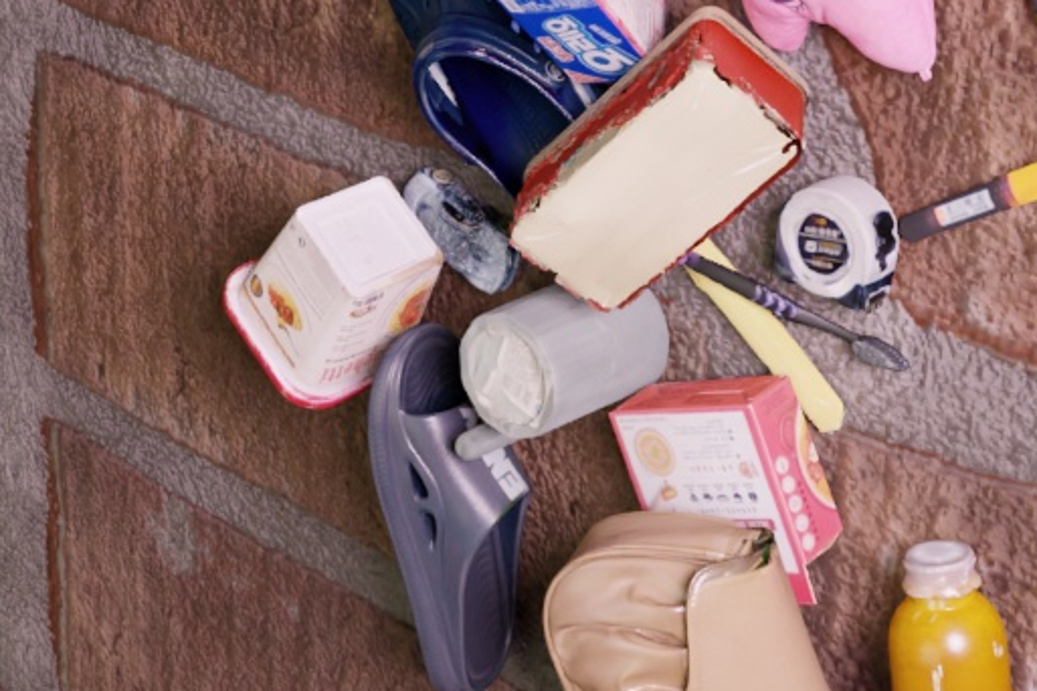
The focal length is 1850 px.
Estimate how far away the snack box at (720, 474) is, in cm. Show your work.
Edges: (611, 411), (813, 603)
Real size ~ 16.5 cm
Size in pixels = sqrt((813 - 611)**2 + (603 - 411)**2) = 279 px
Distance from the camera = focal length * real size / size in pixels = 1850 * 16.5 / 279 = 109.4 cm
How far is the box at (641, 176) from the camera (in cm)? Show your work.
Edges: (543, 270), (777, 57)
Real size ~ 17.4 cm
Size in pixels = sqrt((777 - 543)**2 + (270 - 57)**2) = 316 px
Distance from the camera = focal length * real size / size in pixels = 1850 * 17.4 / 316 = 101.9 cm
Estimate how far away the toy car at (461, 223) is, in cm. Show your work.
Edges: (424, 167), (505, 289)
Real size ~ 9.6 cm
Size in pixels = sqrt((505 - 424)**2 + (289 - 167)**2) = 146 px
Distance from the camera = focal length * real size / size in pixels = 1850 * 9.6 / 146 = 121.6 cm
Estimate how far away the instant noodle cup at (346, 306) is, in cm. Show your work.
Edges: (252, 353), (426, 230)
Real size ~ 14.1 cm
Size in pixels = sqrt((426 - 252)**2 + (353 - 230)**2) = 213 px
Distance from the camera = focal length * real size / size in pixels = 1850 * 14.1 / 213 = 122.5 cm
